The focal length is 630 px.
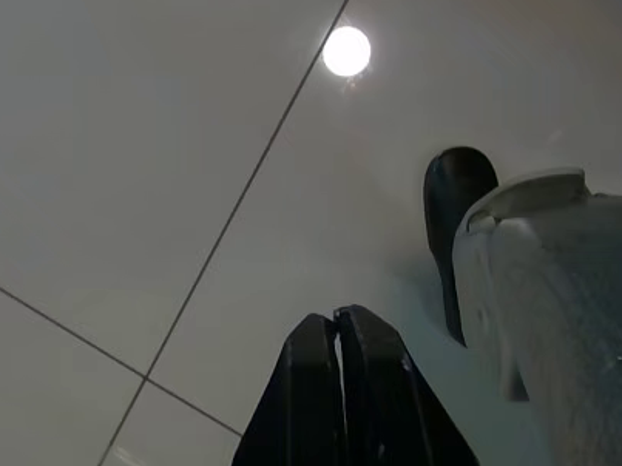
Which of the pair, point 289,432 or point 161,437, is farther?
point 161,437

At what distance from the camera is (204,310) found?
0.675m

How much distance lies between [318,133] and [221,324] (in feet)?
0.751

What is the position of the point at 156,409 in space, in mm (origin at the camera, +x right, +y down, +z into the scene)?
(-174, 199, 696)

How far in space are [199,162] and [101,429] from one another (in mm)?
329

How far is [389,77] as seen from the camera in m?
0.616

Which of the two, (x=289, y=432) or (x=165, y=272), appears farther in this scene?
(x=165, y=272)

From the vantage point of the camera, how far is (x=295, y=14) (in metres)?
0.614

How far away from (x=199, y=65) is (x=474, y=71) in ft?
0.877

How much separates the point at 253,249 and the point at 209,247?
1.90 inches

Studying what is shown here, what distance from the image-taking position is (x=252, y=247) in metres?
0.659

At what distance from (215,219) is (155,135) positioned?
4.24 inches

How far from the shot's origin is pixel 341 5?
0.608m

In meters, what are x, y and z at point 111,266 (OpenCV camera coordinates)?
(-0.218, 0.036, 0.678)

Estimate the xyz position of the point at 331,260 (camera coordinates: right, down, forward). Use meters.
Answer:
(0.020, 0.028, 0.653)

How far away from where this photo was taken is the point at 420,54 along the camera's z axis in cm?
61.0

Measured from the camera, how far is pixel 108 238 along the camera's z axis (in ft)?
2.209

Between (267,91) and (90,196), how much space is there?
0.733 feet

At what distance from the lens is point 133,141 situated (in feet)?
2.137

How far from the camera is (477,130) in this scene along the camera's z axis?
2.023 ft

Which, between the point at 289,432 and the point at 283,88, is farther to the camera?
the point at 283,88
